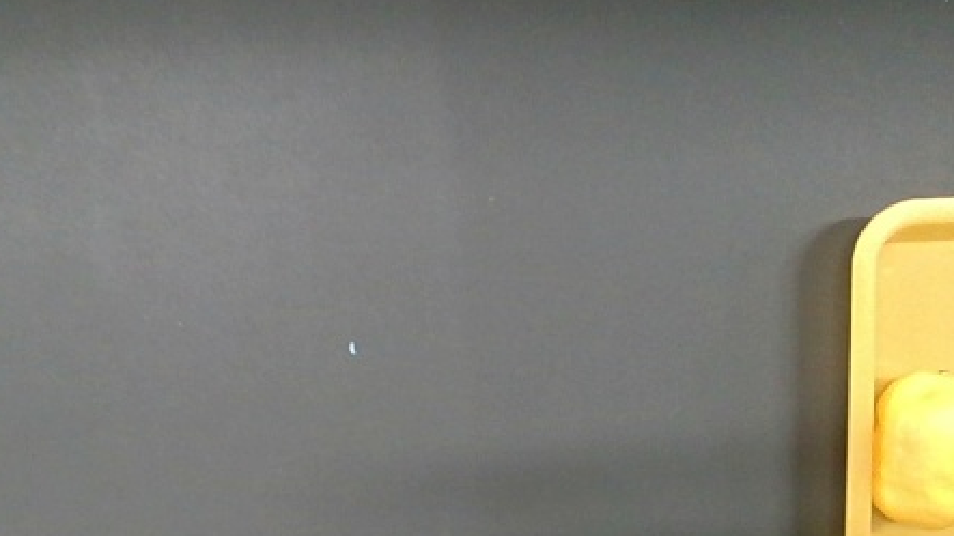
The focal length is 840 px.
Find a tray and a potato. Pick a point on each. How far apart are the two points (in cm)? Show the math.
Tray: pixel (931, 240), depth ≈ 49.4 cm
Potato: pixel (935, 450), depth ≈ 46.3 cm
Offset across the image ≈ 12.5 cm
Depth offset = 49.4 - 46.3 = 3.1 cm
Total distance = √(offset across the image² + depth offset²) = √(12.5² + 3.1²) = 12.9 cm
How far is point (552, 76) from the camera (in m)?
0.49
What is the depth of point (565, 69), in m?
0.49
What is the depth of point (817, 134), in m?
0.49
